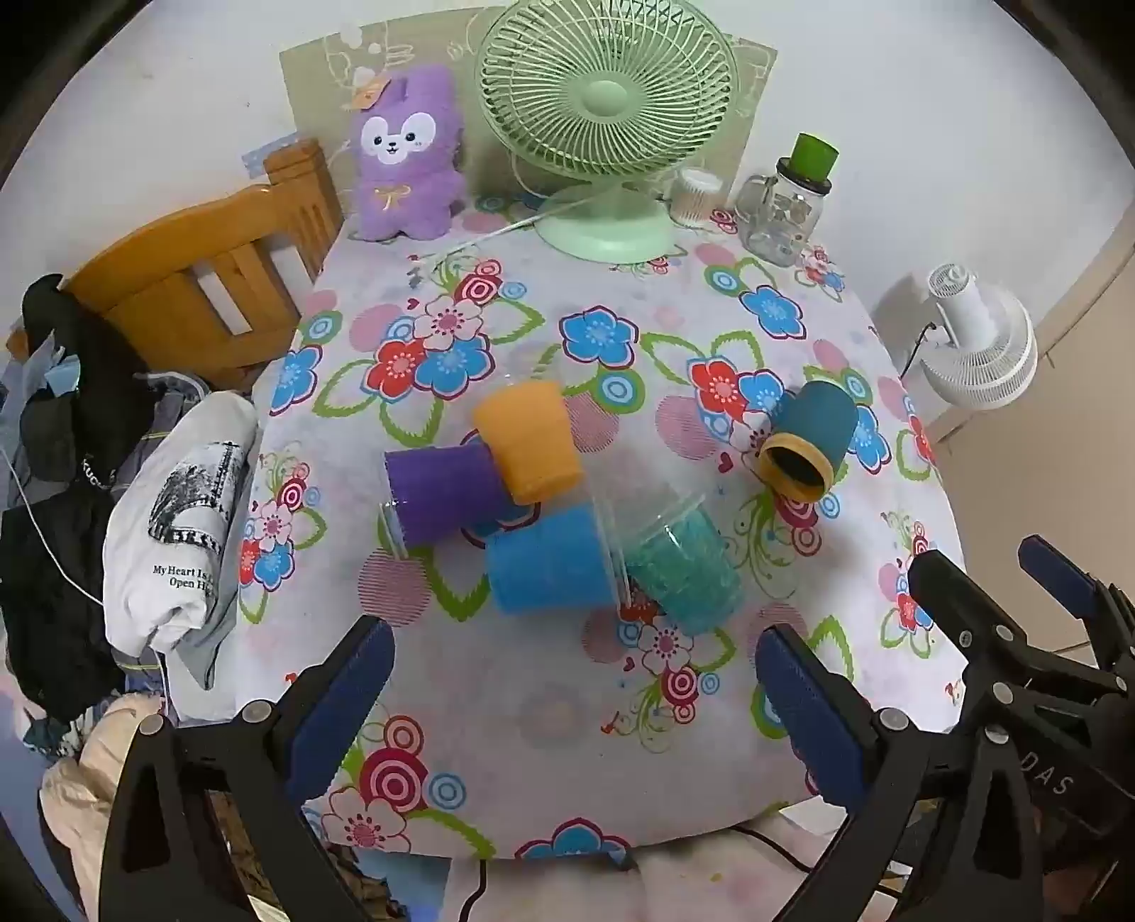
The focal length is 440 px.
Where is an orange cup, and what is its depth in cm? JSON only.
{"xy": [522, 420], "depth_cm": 28.4}
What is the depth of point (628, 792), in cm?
24.9
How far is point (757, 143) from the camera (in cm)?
41.9
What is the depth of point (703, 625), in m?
0.273
